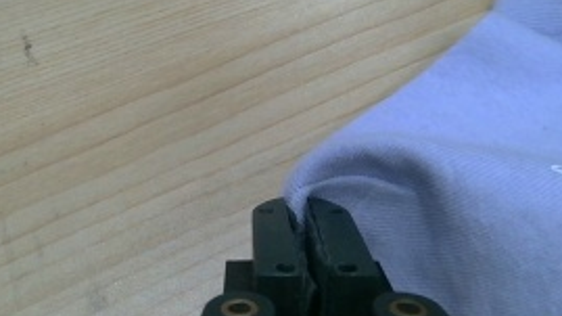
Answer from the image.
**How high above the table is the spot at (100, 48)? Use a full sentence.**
The spot at (100, 48) is 0 millimeters above the table.

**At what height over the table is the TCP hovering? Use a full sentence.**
To bring its tips level with the table, the hand must descend 18 millimeters.

